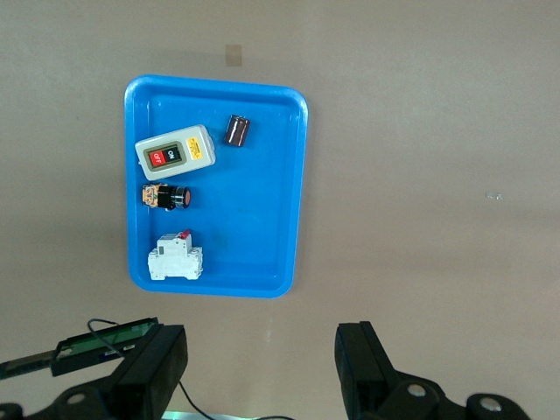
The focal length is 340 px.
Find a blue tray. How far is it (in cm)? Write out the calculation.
Pixel: (241, 216)
Endpoints: (201, 293), (218, 82)
Apparent span = √((218 - 201)² + (293 - 82)²) = 212 px
True span ≈ 32.8 cm
Depth = focal length × true span / apparent span = 340 × 32.8 / 212 = 52.6 cm
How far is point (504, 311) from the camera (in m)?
0.624
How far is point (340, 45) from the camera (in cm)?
50.1
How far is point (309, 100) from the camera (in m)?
0.518
